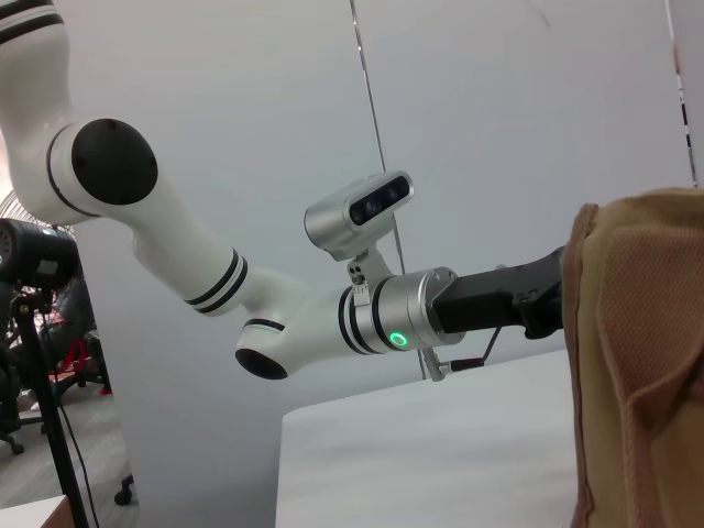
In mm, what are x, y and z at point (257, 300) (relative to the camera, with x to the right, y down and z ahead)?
(-94, 33, 614)

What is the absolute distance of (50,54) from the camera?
0.460 meters

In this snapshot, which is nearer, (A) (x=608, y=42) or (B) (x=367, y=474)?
(B) (x=367, y=474)

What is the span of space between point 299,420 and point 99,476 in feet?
7.023

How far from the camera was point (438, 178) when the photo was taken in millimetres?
856

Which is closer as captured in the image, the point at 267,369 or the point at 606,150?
the point at 267,369

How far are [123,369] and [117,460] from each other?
216.3cm

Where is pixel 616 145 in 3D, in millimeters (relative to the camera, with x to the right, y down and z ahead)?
(334, -156, 874)

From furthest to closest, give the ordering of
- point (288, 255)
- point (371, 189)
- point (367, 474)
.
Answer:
1. point (288, 255)
2. point (367, 474)
3. point (371, 189)

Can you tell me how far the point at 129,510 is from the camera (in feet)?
7.341

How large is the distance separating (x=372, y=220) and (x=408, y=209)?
0.326m

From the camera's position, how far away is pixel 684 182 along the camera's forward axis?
886 mm

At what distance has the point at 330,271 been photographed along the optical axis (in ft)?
2.802

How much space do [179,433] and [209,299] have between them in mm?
346

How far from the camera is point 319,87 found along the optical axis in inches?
32.80

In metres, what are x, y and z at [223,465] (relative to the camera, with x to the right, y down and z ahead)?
(-0.174, 0.257, 0.858)

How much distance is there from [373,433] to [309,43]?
47.5 centimetres

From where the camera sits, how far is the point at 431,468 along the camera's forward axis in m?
0.589

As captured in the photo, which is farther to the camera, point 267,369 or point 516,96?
point 516,96

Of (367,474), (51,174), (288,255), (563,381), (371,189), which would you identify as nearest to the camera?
(51,174)

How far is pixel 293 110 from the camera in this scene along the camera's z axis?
0.833m

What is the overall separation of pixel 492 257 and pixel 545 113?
0.645ft

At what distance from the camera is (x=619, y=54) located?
0.865 metres
